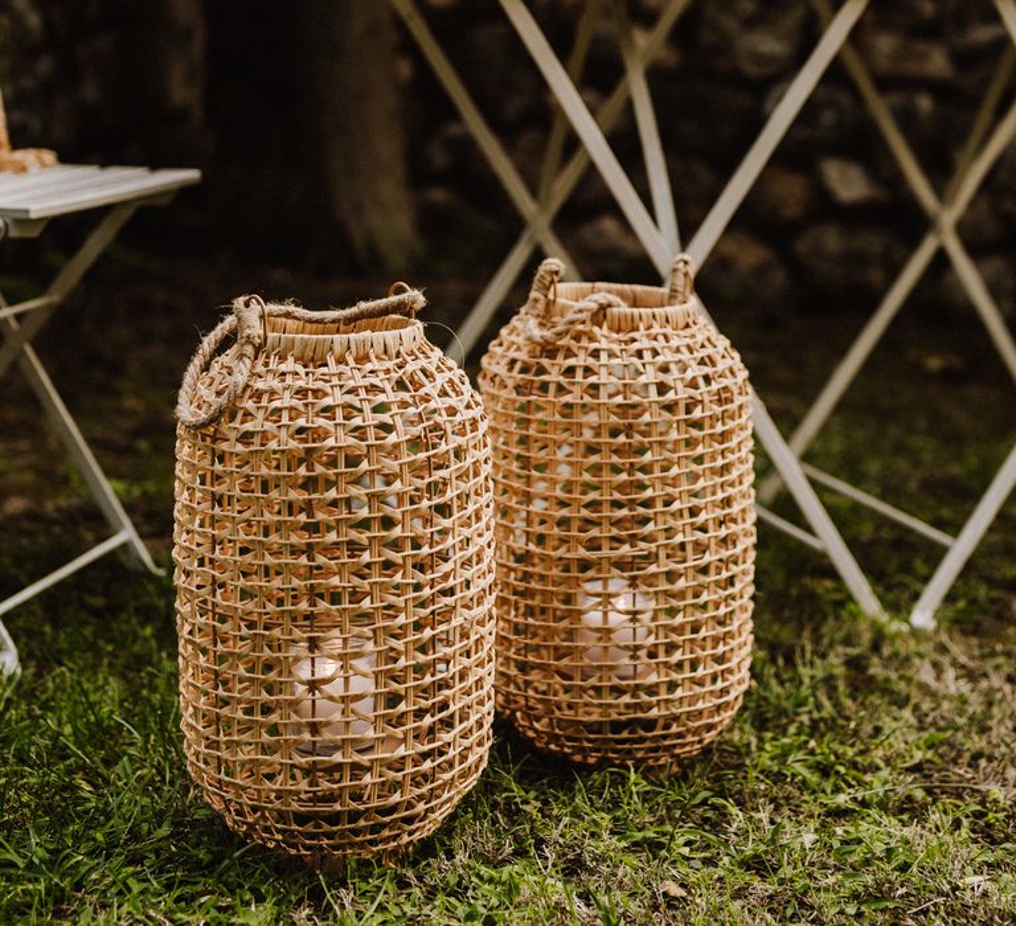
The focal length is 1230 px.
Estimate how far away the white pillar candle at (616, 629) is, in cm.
209.4
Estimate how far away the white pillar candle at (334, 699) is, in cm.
177.5
